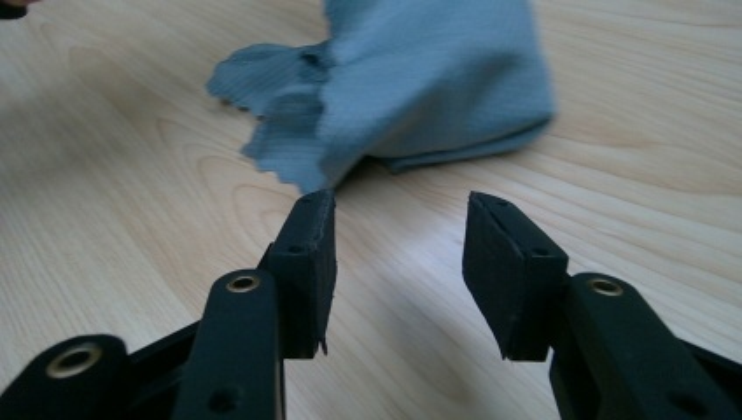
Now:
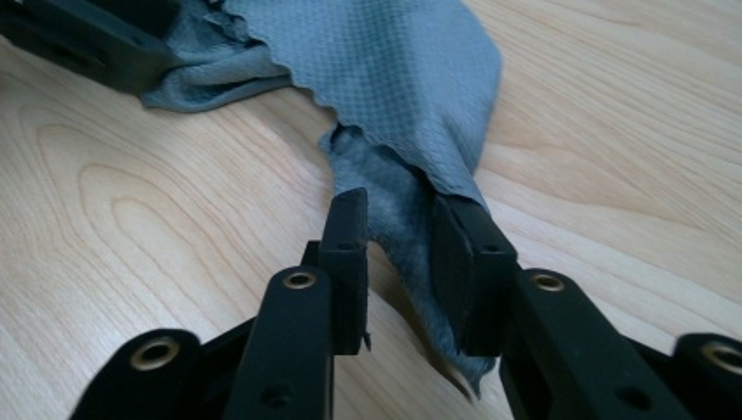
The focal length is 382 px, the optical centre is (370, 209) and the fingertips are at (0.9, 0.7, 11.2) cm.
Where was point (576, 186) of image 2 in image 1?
[692, 178]
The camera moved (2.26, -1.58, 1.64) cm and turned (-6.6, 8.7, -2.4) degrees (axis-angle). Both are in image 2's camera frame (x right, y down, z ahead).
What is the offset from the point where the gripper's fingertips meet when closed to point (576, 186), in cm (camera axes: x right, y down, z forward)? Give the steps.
Match in image 1: (692, 178)
Lens distortion: small
With the camera's turn undone = (692, 178) rotated by (6.6, -8.7, 2.4) degrees = (609, 150)
Shift in y = 150 - 186 = -36 px
Pixels from centre = 150 - 209 = -59 px
Depth = (focal length * move down - pixels from centre * move ahead) / shift = (382 * (-1.58) - (-59) * 1.64) / (-36) = (-603.56 - (-96.76)) / (-36) = -506.8 / (-36) = 14.1 cm
Right of the camera = (x - centre x) * depth / focal length = (576 - 370) * 14.1 / 382 = 7.6 cm
Down from the camera = (y - centre y) * depth / focal length = (186 - 209) * 14.1 / 382 = -0.8 cm
From the fingertips = (right, down, depth) - fingertips = (7.6, -0.8, 14.1) - (0.9, 0.7, 11.2) = (6.7, -1.5, 2.9) cm
Is that point where the fingertips would close? no
